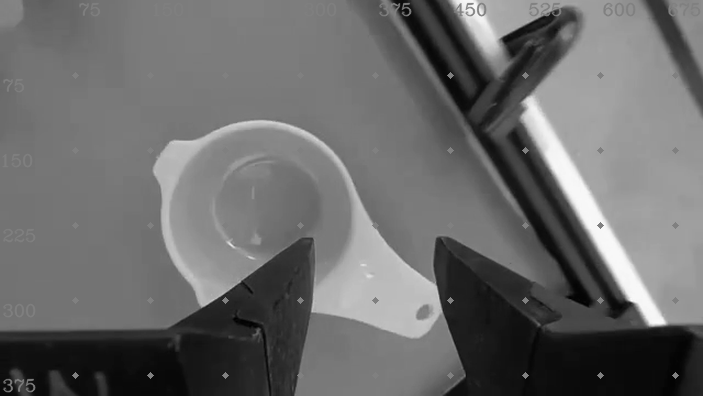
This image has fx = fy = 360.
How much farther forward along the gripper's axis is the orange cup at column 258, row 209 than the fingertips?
roughly 10.1 cm
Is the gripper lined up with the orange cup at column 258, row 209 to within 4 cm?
no
